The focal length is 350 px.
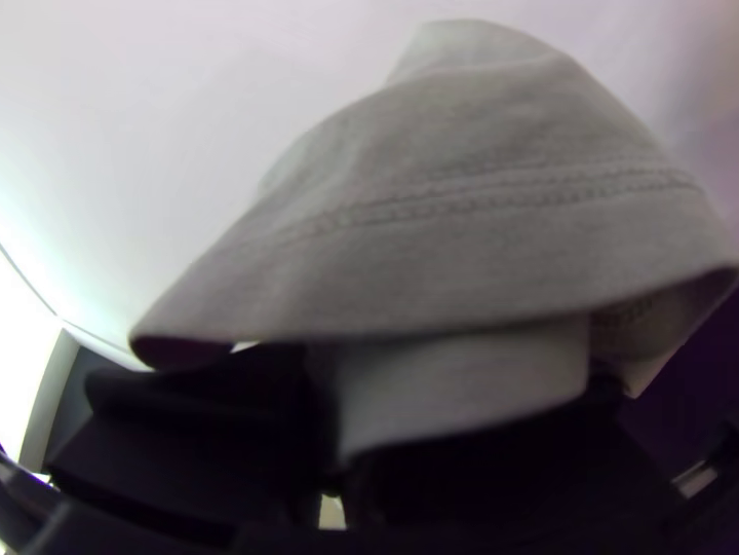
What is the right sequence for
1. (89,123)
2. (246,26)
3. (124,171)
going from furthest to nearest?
(124,171) → (89,123) → (246,26)

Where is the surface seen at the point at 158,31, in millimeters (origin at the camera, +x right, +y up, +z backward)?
(-190, 214, -215)

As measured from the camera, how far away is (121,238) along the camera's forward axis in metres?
0.50

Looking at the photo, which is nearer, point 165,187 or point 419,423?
point 419,423

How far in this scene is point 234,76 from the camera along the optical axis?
256 millimetres

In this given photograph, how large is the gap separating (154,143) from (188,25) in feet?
0.50

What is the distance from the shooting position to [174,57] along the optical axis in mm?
239

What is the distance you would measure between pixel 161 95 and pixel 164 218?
206 mm

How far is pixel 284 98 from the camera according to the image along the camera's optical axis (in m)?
0.27

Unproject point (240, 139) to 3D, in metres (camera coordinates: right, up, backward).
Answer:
(-0.126, 0.133, -0.309)

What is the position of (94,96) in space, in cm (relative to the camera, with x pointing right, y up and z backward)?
(-31.5, 19.6, -27.0)

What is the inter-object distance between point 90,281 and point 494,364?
957mm

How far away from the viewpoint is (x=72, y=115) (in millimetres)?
292

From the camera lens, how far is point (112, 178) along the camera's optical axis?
1.221 ft

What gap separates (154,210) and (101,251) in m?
0.27

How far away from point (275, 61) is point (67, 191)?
45.6cm

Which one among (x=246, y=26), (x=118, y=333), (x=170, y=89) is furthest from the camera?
(x=118, y=333)

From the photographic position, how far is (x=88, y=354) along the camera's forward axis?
4.993ft

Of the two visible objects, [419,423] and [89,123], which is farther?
[89,123]

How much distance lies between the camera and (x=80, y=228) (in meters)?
0.49

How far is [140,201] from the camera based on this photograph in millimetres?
406

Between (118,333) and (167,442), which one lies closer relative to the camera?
(167,442)

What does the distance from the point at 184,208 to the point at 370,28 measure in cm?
32.4
